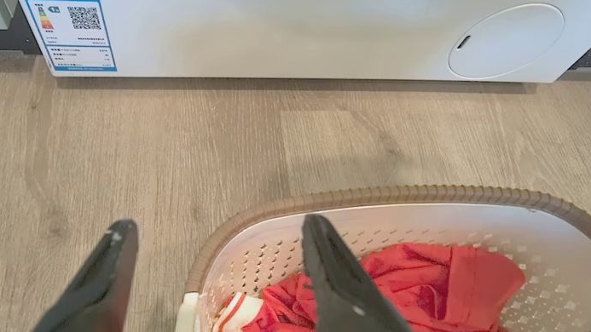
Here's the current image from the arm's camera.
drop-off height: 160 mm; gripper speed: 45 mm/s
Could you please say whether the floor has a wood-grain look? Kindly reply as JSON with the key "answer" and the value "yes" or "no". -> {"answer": "yes"}
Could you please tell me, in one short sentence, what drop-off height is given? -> The drop-off height given is 160 mm.
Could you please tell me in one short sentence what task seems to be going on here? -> The gripper seems to be handling laundry near a washing machine.
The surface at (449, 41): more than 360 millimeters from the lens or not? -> Yes
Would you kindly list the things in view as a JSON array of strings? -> ["white appliance", "energy label with a QR code", "wood-look floor", "laundry basket", "red fabric", "gripper fingers"]
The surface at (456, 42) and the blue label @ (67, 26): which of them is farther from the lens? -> surface at (456, 42)
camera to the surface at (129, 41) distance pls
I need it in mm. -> 393
